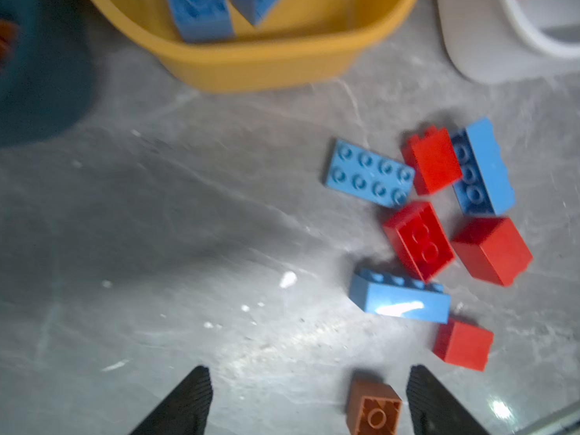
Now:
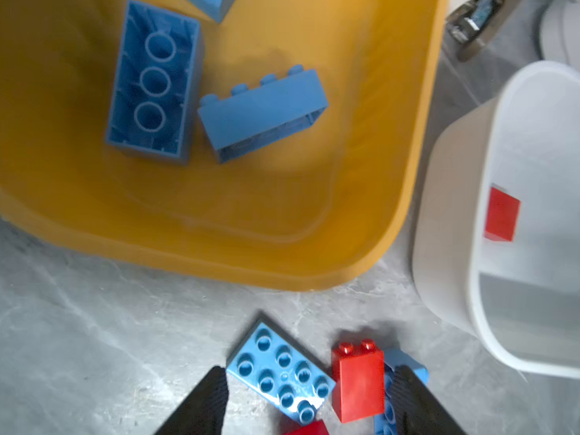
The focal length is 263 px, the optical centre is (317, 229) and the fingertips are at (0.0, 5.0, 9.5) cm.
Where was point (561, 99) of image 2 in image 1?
out of view
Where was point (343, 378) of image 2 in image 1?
[420, 159]
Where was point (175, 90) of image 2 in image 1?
out of view
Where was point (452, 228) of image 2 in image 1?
out of view
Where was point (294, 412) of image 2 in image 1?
[390, 200]
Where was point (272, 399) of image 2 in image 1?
[368, 196]
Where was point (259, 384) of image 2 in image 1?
[354, 186]
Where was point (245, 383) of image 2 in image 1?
[344, 189]
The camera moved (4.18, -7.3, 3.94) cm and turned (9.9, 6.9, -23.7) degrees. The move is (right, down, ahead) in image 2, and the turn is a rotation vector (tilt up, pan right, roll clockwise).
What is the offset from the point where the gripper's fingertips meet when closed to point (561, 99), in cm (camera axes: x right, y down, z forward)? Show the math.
Same point in image 1: out of view, so can't triangulate
Depth by eye: about 17.0 cm
Right of the camera: about 15.9 cm
Down from the camera: about -8.0 cm
Offset = (right, down, depth) - fingertips = (15.9, -8.0, 17.0) - (0.0, 5.0, 9.5) = (15.9, -13.0, 7.5) cm
If I closed now, would that point be between the fingertips? no
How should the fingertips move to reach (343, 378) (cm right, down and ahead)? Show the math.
Same point in image 1: (420, 159)
Lens distortion: small, but non-square pixels can throw off triangulation
Depth by eye: about 16.6 cm
Right of the camera: about 1.7 cm
Down from the camera: about 8.8 cm
Offset = (right, down, depth) - fingertips = (1.7, 8.8, 16.6) - (0.0, 5.0, 9.5) = (1.7, 3.8, 7.1) cm
If I closed now, would that point be between the fingertips? no
